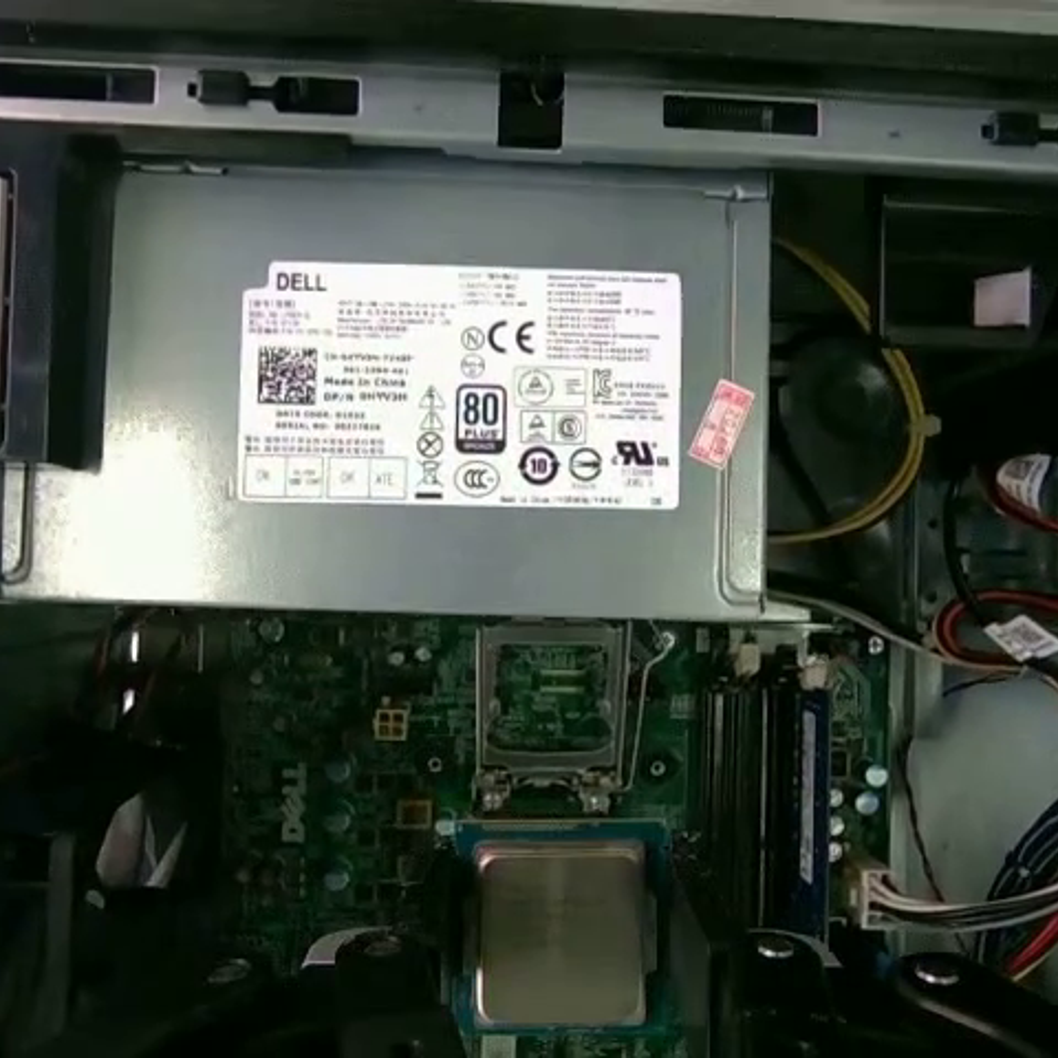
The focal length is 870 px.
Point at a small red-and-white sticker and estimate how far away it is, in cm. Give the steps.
Pixel: (728, 406)
Endpoints: (706, 461), (738, 386)
Apparent size = sqrt((738 - 706)^2 + (461 - 386)^2) = 82 px
Real size: about 1.5 cm
Distance from the camera = focal length * real size / apparent size = 870 * 1.5 / 82 = 15.9 cm
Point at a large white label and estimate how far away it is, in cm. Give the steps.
Pixel: (402, 384)
Endpoints: (240, 381), (676, 390)
Apparent size = sqrt((676 - 240)^2 + (390 - 381)^2) = 436 px
Real size: about 7.7 cm
Distance from the camera = focal length * real size / apparent size = 870 * 7.7 / 436 = 15.4 cm
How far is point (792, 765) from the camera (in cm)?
28.3
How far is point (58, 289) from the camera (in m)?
0.142
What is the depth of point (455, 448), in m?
0.154
